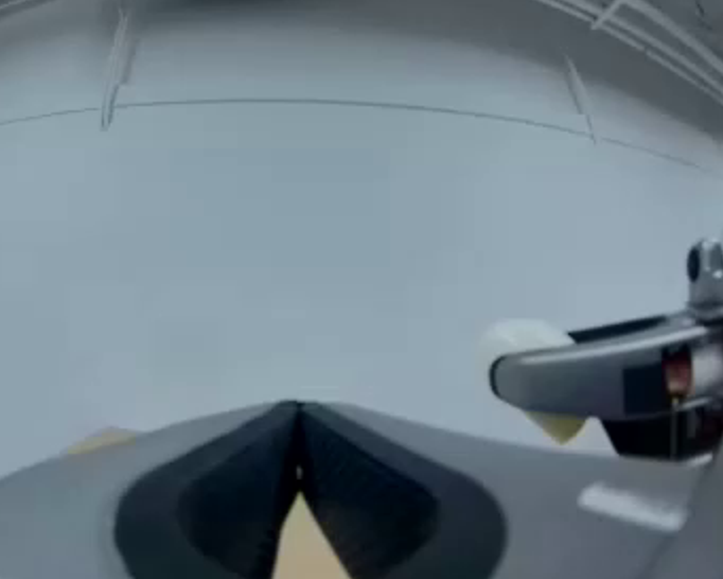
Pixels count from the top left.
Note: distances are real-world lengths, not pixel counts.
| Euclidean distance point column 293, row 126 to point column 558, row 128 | 1400 mm |
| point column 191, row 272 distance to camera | 982 mm |
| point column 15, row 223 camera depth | 777 mm |
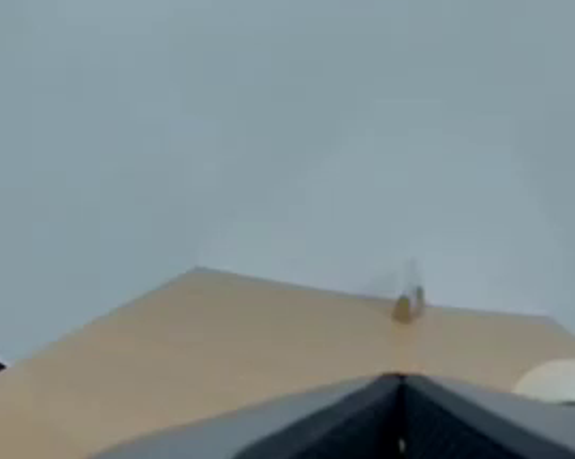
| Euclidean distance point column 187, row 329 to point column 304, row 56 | 627 mm |
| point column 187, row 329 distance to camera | 533 mm |
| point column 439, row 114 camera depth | 658 mm |
